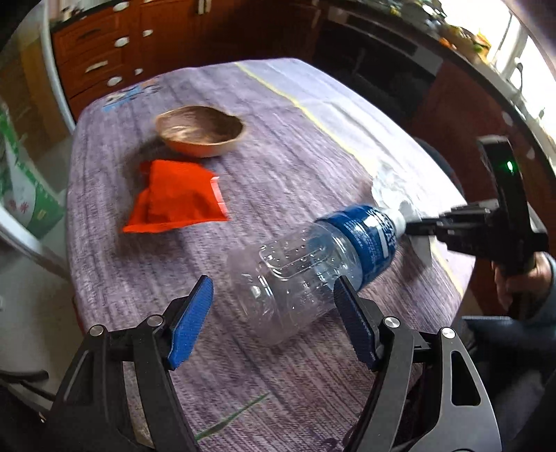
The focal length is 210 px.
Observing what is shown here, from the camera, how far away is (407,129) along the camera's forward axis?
2.306 feet

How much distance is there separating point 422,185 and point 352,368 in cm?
28.3

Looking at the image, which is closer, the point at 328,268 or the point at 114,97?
the point at 328,268

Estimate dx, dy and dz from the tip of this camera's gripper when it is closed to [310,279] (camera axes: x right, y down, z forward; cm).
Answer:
(2.4, -0.1, 0.1)

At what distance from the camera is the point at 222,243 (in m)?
0.176

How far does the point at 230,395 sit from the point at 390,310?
158 millimetres

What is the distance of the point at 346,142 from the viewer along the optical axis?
0.284 m

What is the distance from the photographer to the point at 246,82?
33.2cm

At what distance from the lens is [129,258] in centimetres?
15.2

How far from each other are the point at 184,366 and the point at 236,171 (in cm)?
18.7

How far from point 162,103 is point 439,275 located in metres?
0.462

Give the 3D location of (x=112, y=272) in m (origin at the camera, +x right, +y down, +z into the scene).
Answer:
(-0.136, 0.040, 0.143)

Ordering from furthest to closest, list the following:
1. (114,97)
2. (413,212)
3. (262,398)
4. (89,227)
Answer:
(114,97) > (413,212) > (89,227) > (262,398)

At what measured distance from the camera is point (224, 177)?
8.28 inches

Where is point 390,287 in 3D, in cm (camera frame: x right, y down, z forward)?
(11.7, 6.1, 18.3)

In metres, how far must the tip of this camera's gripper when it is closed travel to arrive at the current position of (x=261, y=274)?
0.008

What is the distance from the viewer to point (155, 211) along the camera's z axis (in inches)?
5.56

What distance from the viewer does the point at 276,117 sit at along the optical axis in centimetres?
28.2

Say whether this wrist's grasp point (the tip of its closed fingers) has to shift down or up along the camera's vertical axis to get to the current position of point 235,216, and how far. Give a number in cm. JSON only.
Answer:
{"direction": "up", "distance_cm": 4.3}

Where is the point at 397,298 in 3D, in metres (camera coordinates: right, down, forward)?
(0.124, 0.072, 0.178)

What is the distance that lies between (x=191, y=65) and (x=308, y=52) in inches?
27.12

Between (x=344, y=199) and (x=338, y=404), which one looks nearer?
(x=338, y=404)

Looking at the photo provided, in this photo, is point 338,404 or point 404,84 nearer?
point 338,404

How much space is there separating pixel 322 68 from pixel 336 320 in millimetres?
1152

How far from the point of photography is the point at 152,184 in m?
0.145

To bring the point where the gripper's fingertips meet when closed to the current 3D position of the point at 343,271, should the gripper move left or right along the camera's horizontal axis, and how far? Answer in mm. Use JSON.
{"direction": "right", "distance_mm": 47}

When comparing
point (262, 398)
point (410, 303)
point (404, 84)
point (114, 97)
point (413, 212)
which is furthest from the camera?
point (404, 84)
